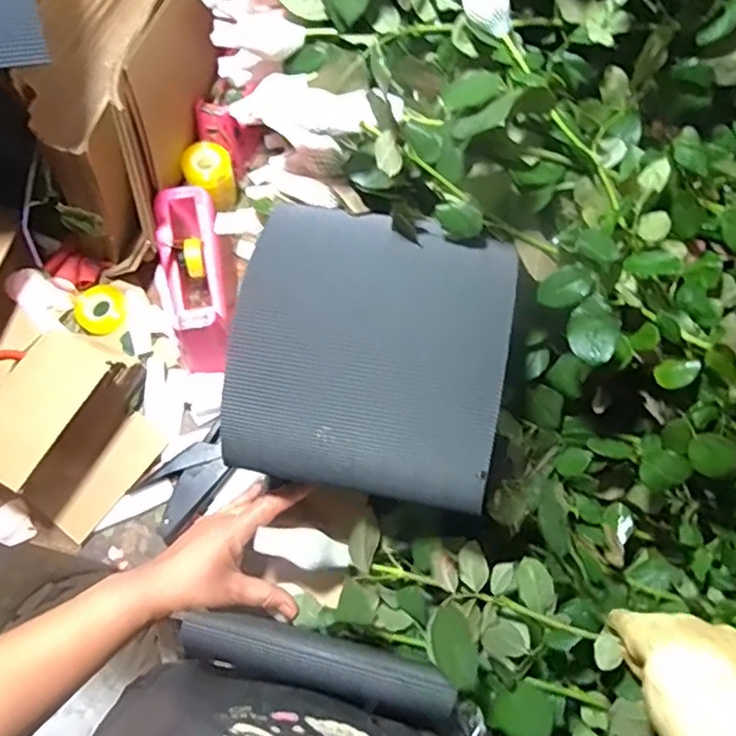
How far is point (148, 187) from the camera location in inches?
26.01

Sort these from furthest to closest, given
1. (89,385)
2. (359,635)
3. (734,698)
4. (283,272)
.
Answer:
(89,385), (359,635), (283,272), (734,698)

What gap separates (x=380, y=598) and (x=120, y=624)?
221 mm

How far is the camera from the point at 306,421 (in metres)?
0.47

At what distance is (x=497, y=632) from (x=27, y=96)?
0.64 m

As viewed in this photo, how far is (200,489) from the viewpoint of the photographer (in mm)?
646

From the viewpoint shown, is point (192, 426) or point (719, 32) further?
point (192, 426)

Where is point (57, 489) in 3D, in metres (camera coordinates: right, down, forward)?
(-0.345, 0.135, 0.664)

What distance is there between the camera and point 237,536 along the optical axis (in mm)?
521

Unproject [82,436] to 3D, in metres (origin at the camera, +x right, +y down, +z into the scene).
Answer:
(-0.318, 0.076, 0.663)

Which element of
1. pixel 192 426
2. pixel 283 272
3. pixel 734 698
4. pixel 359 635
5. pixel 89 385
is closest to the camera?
pixel 734 698

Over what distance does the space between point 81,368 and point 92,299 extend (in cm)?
15.2

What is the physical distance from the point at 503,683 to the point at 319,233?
1.350 ft

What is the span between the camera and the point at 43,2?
559 millimetres

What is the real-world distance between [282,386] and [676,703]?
0.35 m

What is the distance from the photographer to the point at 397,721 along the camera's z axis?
48.2cm

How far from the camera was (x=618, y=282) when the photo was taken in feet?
1.62

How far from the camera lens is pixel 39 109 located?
0.56 m

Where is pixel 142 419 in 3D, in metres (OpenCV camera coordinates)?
(-0.262, 0.059, 0.692)

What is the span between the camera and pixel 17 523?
64.9 centimetres

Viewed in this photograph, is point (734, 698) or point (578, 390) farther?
point (578, 390)

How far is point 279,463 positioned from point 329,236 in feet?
0.63
